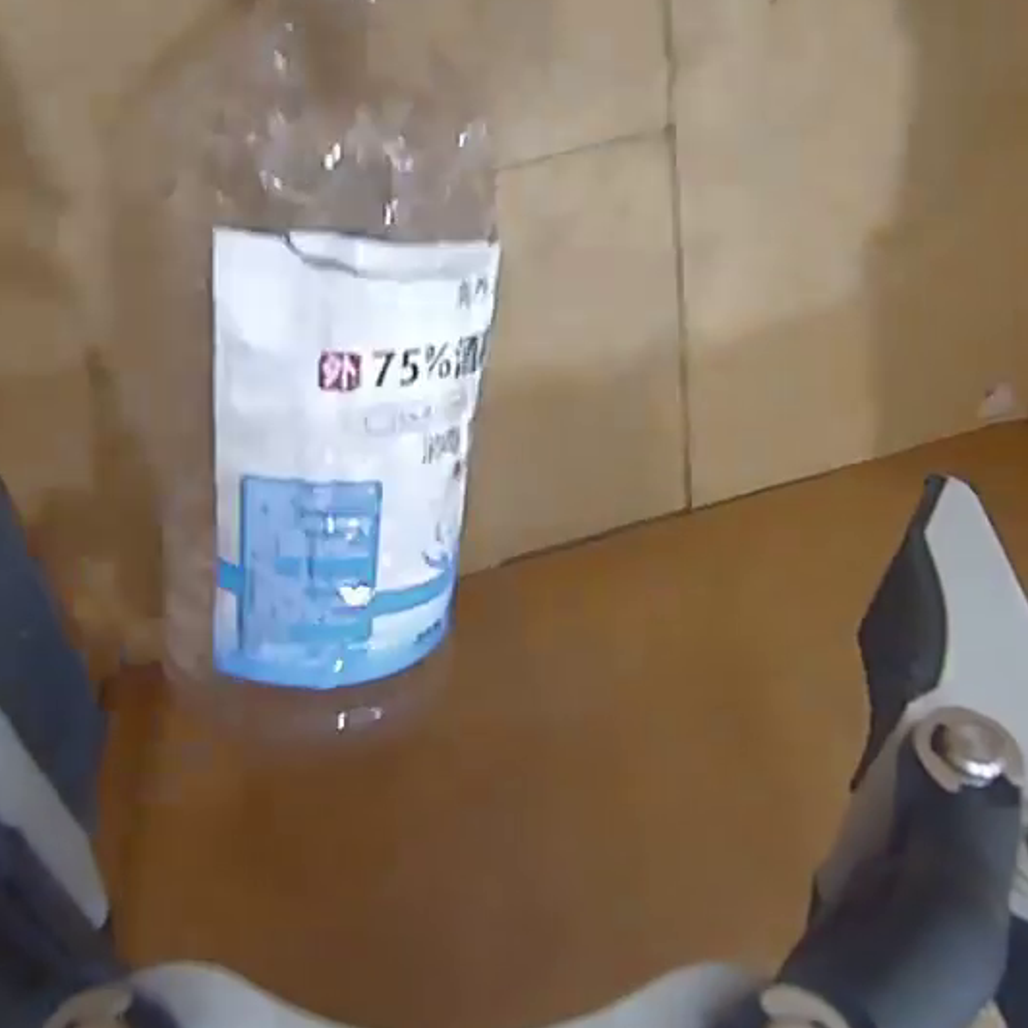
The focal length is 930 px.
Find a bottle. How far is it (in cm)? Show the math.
Location: (331, 252)
Endpoints: (167, 263), (495, 281)
Span in pixels = sqrt((495 - 167)**2 + (281 - 263)**2) = 328 px
Physical span ~ 5.7 cm
Distance = focal length * physical span / span in pixels = 930 * 5.7 / 328 = 16.2 cm
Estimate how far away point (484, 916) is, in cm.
17.8
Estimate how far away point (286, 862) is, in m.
0.195
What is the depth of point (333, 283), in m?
0.153
